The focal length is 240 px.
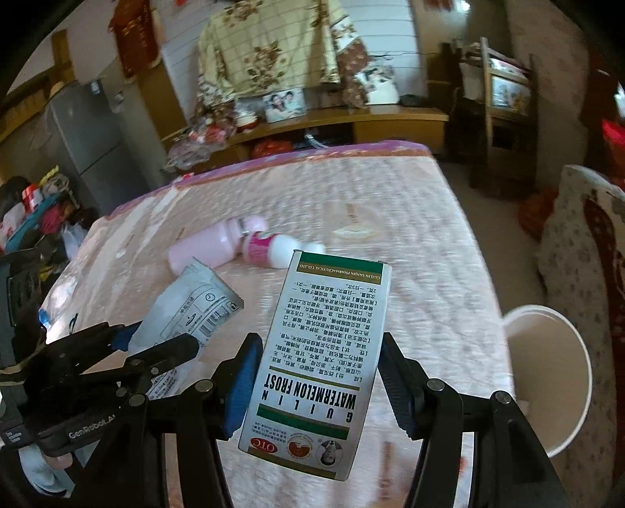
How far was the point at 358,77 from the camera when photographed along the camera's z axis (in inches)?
39.58

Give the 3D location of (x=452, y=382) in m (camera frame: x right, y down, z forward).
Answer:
(0.140, 0.106, 0.198)

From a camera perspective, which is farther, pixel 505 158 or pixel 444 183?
pixel 505 158

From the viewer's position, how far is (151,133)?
1.45 m

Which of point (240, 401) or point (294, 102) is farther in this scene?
point (294, 102)

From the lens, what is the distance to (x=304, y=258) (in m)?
0.12

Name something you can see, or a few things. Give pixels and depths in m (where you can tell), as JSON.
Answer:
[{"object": "white bin", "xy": [547, 375]}, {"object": "bed", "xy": [410, 274], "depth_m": 0.297}, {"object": "medicine box", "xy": [320, 364], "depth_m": 0.096}]

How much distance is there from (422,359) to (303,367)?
18.0 cm

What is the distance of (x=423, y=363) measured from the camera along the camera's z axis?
22.0 centimetres

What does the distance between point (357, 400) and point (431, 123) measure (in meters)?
1.43

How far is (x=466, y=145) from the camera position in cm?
106.3

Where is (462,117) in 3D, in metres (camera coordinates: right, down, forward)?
(0.892, -0.965, 1.010)

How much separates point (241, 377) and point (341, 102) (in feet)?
5.44

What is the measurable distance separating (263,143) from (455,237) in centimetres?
138.1

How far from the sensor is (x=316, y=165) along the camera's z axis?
0.57 metres

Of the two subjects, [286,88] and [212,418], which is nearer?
[212,418]

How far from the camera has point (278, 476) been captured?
172mm

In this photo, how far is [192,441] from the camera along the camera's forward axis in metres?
0.05
